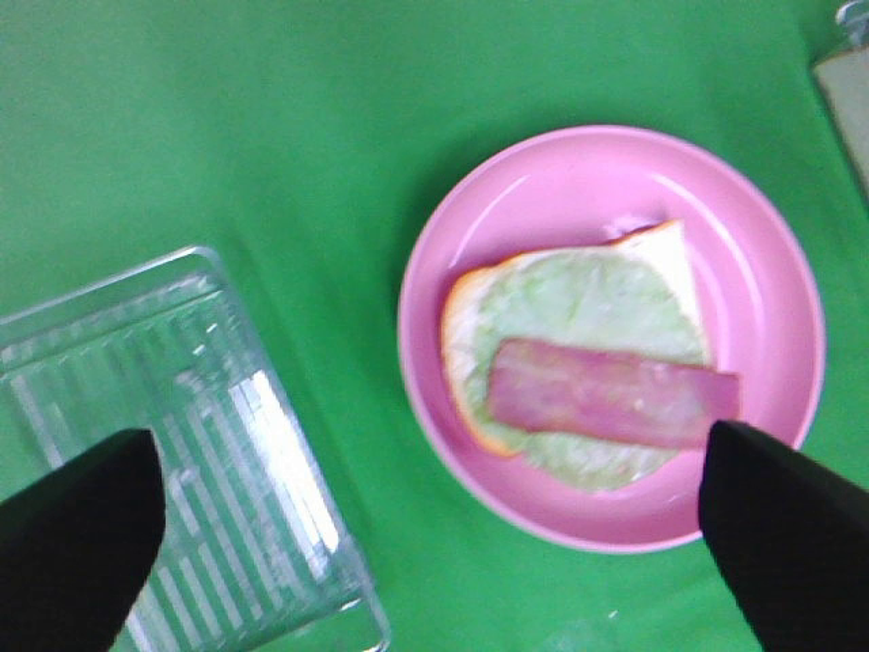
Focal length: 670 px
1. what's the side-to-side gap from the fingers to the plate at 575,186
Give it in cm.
7.8 centimeters to the right, roughly.
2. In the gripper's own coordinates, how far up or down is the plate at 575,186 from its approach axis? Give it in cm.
It's 0.2 centimeters up.
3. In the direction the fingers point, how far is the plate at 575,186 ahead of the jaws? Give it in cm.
24.3 centimeters forward.
